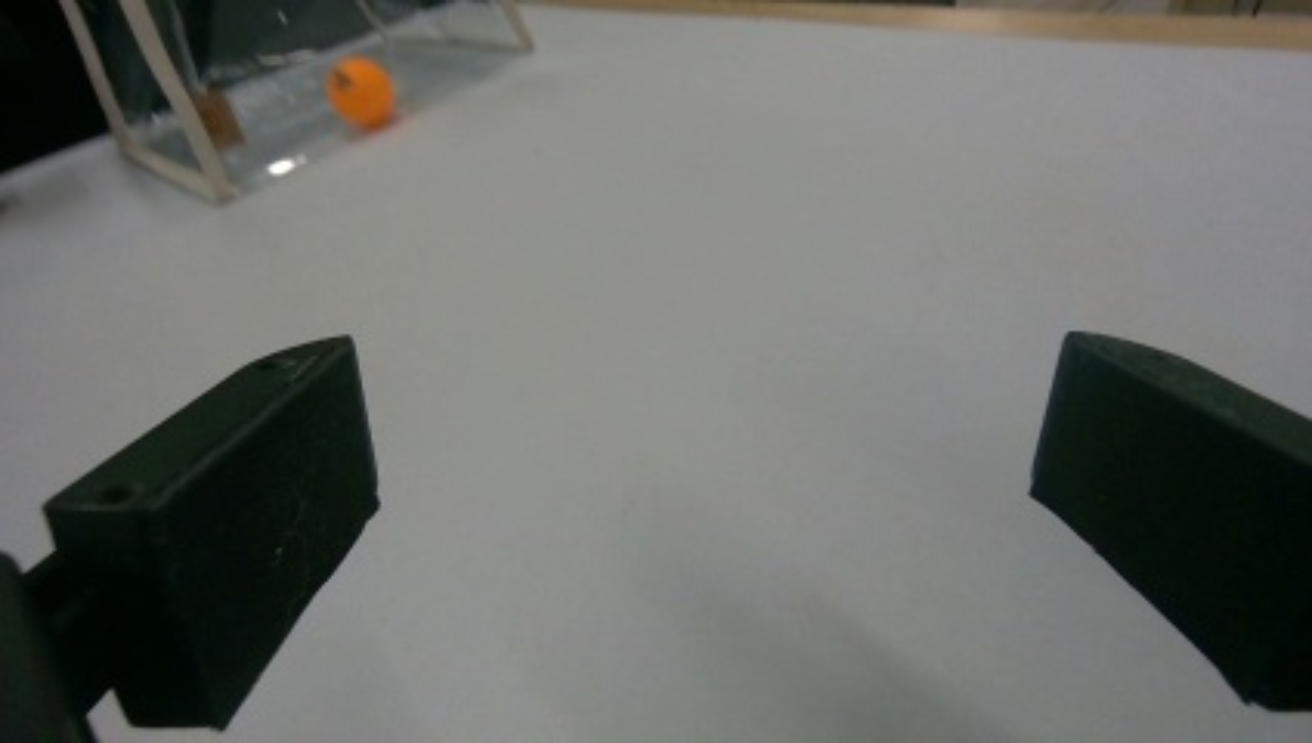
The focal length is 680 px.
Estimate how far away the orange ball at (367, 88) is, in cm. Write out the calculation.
Actual size ≈ 4.0 cm
Edges: (341, 115), (384, 71)
Size in the image = √((384 − 341)² + (115 − 71)²) = 62 px
Distance from the camera = focal length × actual size / size in the image = 680 × 4.0 / 62 = 43.9 cm
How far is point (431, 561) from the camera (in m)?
0.17
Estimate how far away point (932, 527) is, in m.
0.15
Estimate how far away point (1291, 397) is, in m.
0.16
